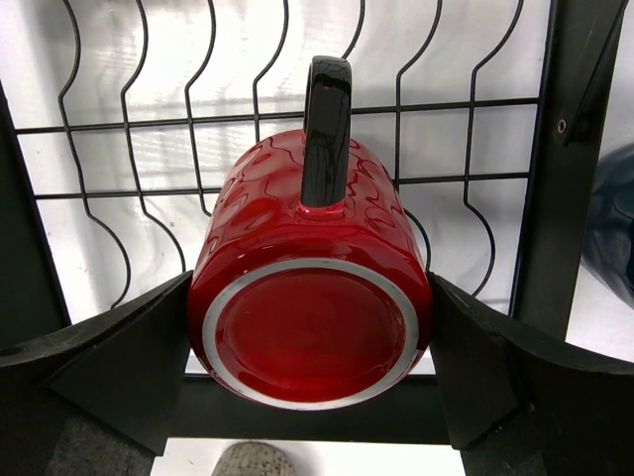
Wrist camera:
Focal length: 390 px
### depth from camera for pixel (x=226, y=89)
21.2 cm.

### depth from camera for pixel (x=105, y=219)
24.4 cm.

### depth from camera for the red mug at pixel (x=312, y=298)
10.8 cm.

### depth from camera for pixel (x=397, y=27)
19.1 cm.

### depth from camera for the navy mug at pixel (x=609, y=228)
18.4 cm.

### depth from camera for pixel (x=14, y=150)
21.0 cm.

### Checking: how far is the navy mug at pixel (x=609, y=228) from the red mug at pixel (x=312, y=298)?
16.0 cm.

